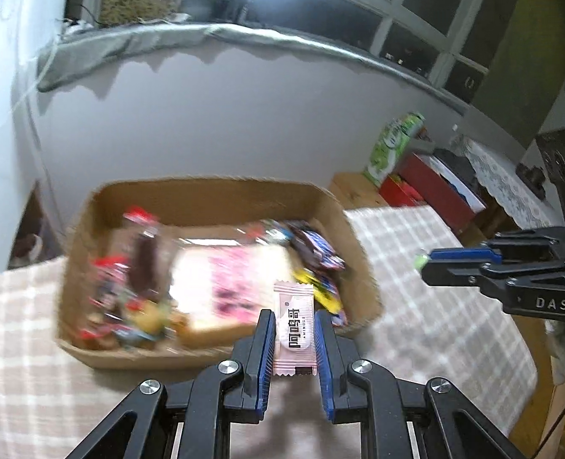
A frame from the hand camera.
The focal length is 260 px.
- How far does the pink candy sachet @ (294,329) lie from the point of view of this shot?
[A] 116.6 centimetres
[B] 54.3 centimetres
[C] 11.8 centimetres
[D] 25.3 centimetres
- [C]
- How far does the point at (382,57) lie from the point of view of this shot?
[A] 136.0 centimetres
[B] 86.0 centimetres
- [A]
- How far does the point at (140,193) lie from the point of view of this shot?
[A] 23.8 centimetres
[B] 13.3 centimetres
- [A]
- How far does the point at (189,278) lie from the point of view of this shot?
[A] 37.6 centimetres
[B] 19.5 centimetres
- [B]
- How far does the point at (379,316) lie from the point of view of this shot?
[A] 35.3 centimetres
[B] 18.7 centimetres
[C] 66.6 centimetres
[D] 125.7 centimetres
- [B]
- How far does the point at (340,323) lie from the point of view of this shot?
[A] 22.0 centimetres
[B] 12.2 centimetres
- [A]
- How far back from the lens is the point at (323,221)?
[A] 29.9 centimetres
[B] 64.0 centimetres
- [A]
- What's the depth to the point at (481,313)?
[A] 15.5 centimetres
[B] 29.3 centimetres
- [B]
